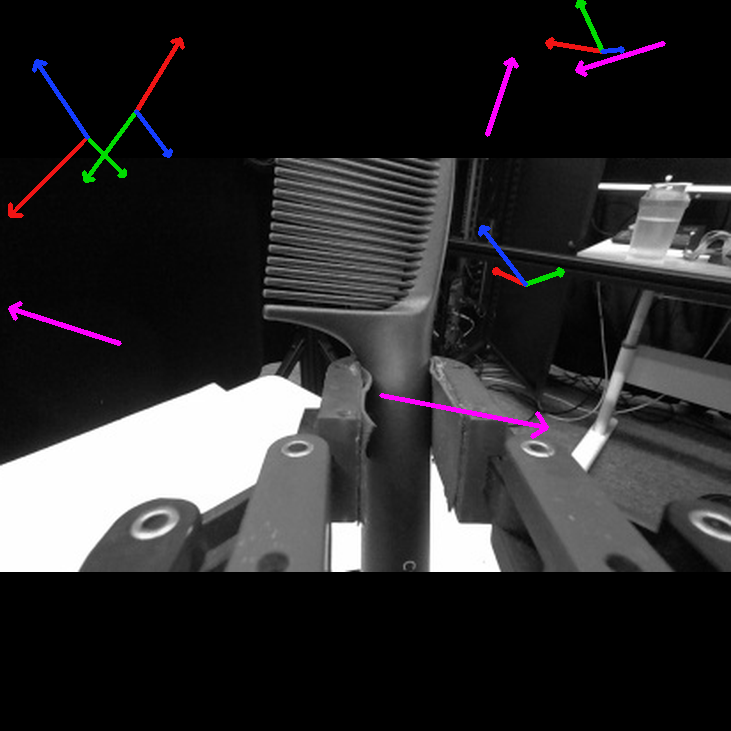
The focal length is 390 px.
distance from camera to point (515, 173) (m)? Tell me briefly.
Maybe 1.60 meters.
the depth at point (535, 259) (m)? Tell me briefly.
That's 0.86 meters.
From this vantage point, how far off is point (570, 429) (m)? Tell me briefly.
1.51 meters, roughly.
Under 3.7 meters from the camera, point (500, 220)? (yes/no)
Yes
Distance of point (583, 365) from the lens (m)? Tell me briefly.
Depth: 1.68 meters.
